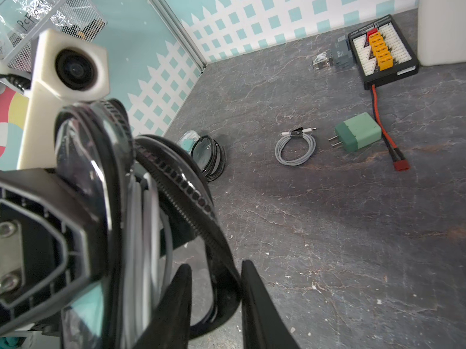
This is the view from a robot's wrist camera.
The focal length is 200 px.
the red plug @ (x=400, y=165) L/R of the fingertips ... right
the red plug @ (x=400, y=165) along-axis offset from fingertips (cm) ... 16.9
the green adapter lateral position vs fingertips (cm; positive means right) ... 21.0
forward reach from the fingertips to the green adapter (cm) ... 21.8
